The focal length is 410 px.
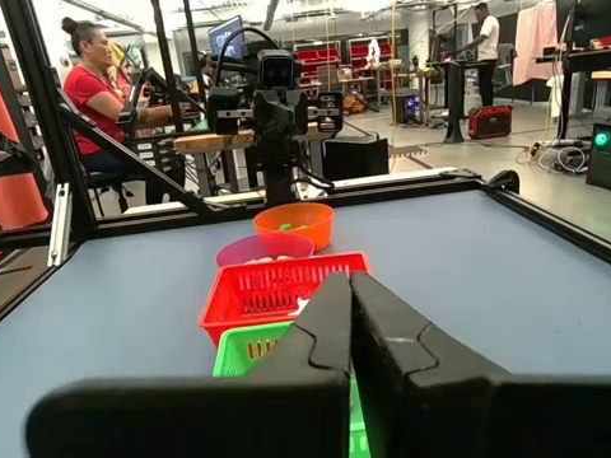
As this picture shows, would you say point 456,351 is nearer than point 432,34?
Yes

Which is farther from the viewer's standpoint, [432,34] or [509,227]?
[432,34]

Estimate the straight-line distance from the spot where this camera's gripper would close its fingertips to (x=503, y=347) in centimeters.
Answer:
29.5

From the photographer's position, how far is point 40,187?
3234mm

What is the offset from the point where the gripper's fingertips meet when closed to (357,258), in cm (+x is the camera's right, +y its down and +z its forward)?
(4.1, 1.2, 31.2)

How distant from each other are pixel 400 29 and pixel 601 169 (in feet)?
8.19

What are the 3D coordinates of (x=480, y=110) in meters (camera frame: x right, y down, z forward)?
(2.028, -1.377, 4.740)

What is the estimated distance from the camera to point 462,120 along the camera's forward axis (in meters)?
4.91

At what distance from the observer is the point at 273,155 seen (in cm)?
70.2

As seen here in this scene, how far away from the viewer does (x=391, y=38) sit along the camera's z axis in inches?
175.90

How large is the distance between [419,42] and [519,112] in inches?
73.19

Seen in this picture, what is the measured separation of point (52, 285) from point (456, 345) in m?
0.64

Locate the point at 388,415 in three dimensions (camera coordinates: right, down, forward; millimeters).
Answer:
(14, 32, 70)

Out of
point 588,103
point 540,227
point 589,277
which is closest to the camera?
point 589,277

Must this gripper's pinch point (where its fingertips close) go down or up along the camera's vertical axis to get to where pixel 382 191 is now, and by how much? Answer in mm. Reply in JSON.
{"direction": "up", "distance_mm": 89}

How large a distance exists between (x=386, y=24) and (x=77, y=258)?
4562 mm

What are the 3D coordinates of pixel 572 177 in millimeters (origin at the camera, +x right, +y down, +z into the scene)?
(2205, -426, 3364)

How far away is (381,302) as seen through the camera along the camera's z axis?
8.5 cm

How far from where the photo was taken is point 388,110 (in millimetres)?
4974

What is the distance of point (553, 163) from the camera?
3.71 meters

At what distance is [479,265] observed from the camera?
0.49m

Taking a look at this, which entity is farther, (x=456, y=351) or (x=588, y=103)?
(x=588, y=103)

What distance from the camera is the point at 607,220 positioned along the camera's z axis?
2.53m

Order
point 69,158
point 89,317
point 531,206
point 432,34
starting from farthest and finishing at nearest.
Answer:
1. point 432,34
2. point 69,158
3. point 531,206
4. point 89,317

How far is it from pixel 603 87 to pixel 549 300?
390.6cm

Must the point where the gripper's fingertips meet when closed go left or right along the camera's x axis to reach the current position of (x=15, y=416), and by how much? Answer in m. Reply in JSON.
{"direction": "left", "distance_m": 0.250}

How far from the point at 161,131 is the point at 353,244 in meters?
1.91
